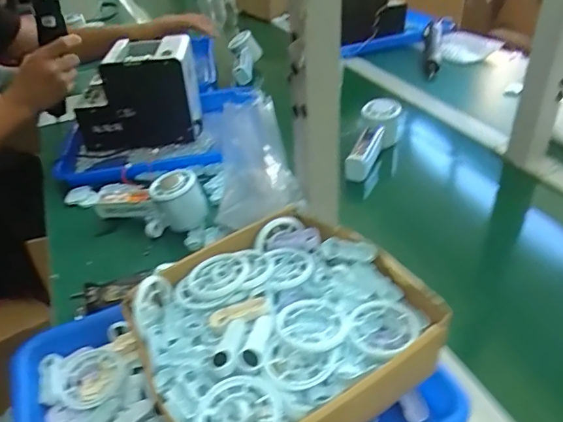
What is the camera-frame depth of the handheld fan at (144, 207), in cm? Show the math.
Edges: (64, 203), (197, 180)
True span across the line of sight: about 18.5 cm
Span in the image = sqrt((197 - 64)^2 + (203 - 180)^2) = 135 px
Focal length: about 480 px
Depth = focal length * true span / span in the image = 480 * 18.5 / 135 = 65.8 cm
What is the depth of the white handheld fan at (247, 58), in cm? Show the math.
Edges: (242, 31), (249, 83)
True span across the line of sight: about 11.5 cm
Span in the image = sqrt((249 - 242)^2 + (83 - 31)^2) = 52 px
Depth = focal length * true span / span in the image = 480 * 11.5 / 52 = 106.2 cm
